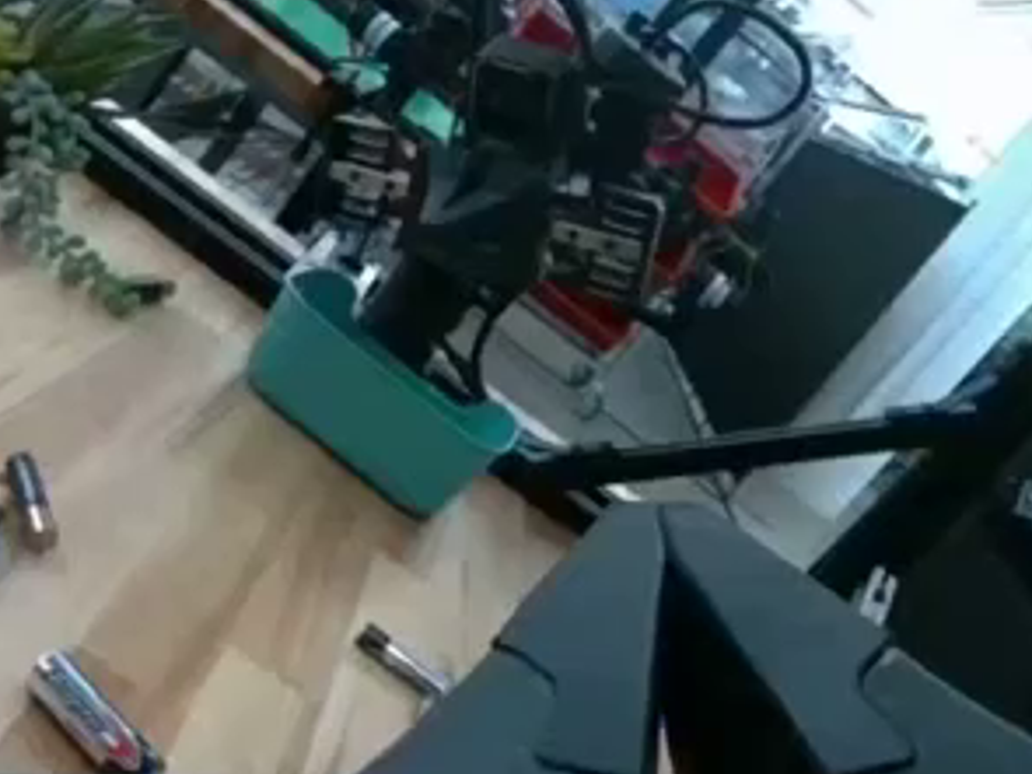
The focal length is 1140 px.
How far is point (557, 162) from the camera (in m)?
0.586
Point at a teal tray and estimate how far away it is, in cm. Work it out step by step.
Position in the image: (411, 439)
Opposite edges: (271, 309), (474, 477)
Size in pixels = sqrt((474 - 271)**2 + (477 - 309)**2) = 264 px
Real size ~ 14.3 cm
Depth = focal length * real size / size in pixels = 1140 * 14.3 / 264 = 61.8 cm
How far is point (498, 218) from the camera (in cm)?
55.3
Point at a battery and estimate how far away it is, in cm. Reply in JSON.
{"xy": [61, 688], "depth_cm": 34.4}
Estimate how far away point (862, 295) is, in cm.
414.3
